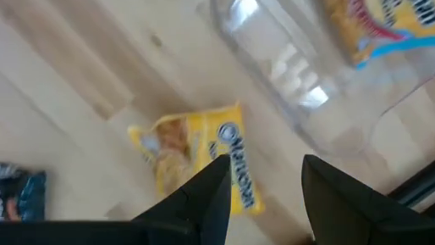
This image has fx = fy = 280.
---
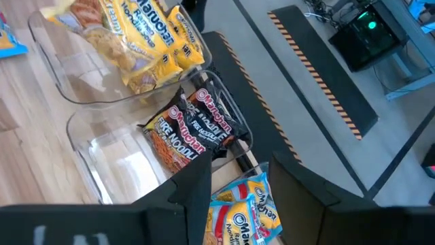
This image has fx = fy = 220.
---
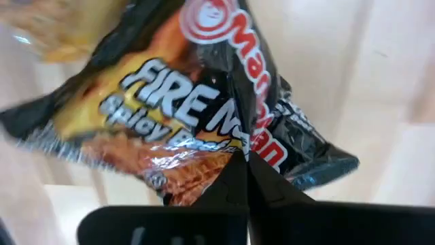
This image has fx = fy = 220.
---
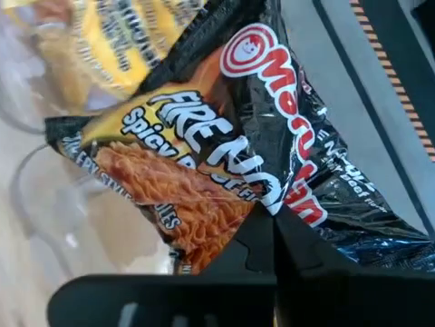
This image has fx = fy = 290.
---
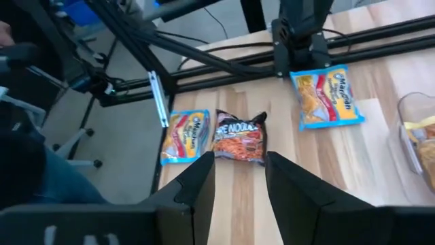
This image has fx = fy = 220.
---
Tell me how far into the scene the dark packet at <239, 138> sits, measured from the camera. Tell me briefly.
Roughly 0.46 metres.
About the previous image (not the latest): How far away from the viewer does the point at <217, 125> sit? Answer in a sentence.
It's roughly 0.11 metres from the lens.
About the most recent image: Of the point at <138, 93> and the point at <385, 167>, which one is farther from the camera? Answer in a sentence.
My answer is the point at <138, 93>.
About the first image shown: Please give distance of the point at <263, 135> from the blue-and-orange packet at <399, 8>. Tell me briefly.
Approximately 0.18 metres.
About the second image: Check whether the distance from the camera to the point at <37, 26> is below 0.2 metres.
Nope.
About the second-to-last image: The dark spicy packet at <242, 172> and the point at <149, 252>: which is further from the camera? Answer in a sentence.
The point at <149, 252> is further away.
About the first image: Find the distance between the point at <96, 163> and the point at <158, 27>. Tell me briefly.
Best guess: 0.17 metres.
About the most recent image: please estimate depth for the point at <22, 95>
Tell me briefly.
2.14 metres or so.
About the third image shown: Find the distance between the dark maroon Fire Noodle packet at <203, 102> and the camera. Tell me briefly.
Roughly 0.10 metres.
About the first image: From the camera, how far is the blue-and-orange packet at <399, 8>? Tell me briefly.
Looks like 0.21 metres.
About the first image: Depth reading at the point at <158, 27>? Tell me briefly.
0.29 metres from the camera.
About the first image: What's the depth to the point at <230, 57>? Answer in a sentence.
I'd estimate 0.30 metres.
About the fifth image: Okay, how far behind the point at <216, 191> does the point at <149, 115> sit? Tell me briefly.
About 1.33 metres.
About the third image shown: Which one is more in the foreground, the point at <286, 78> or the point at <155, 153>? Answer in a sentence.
The point at <155, 153> is closer to the camera.
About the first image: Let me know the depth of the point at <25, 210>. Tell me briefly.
0.31 metres, roughly.
